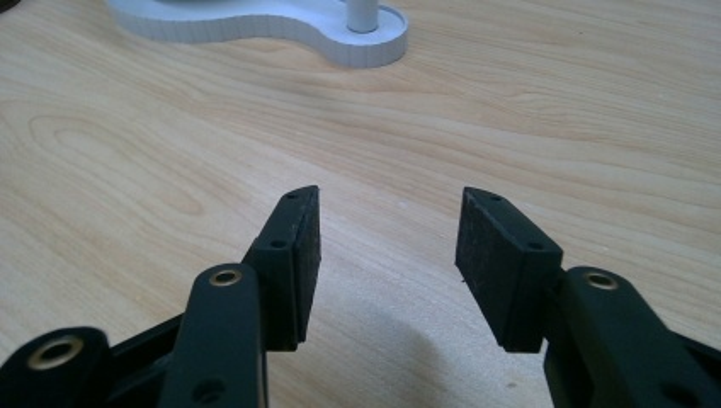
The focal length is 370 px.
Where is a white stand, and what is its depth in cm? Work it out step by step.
Position in the image: (354, 29)
Edge pixels: (138, 34), (405, 34)
Apparent size = 405 - 138 = 267 px
True size ≈ 18.1 cm
Depth = focal length · true size / apparent size = 370 · 18.1 / 267 = 25.1 cm
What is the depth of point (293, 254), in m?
0.07
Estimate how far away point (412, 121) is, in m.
0.20
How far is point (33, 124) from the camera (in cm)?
19.2
